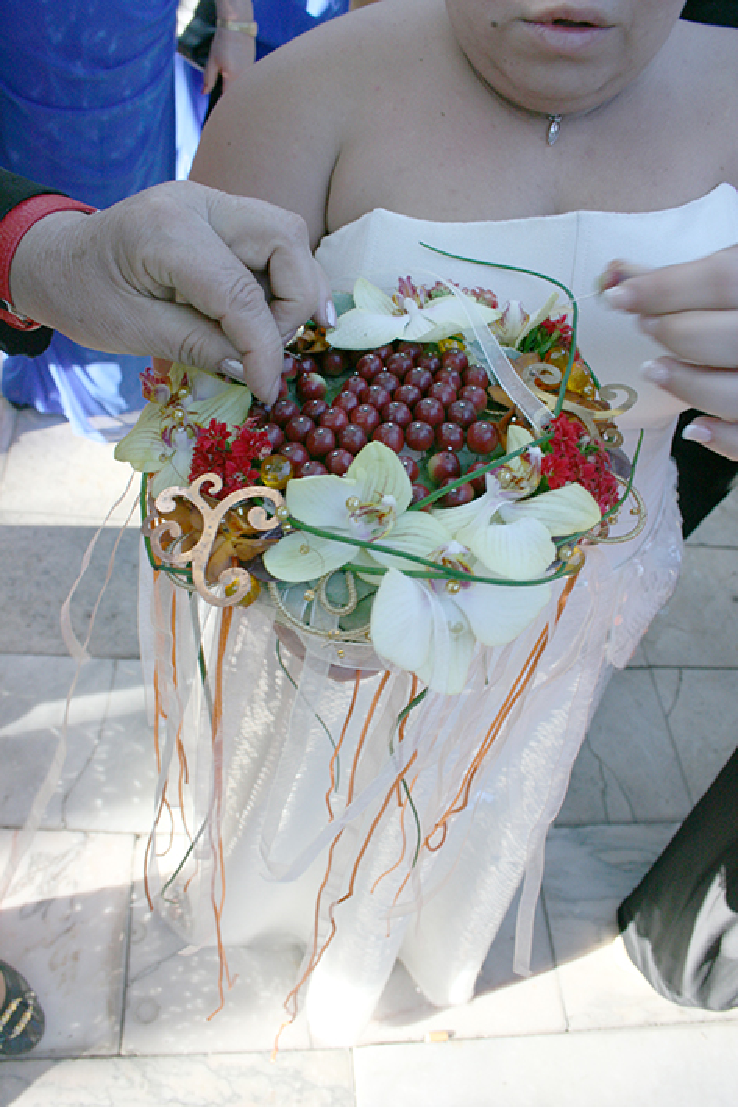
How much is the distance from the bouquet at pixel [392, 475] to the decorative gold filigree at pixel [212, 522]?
3.8 inches
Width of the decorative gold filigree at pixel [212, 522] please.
2.8 inches
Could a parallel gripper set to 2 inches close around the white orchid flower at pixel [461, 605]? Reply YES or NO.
NO
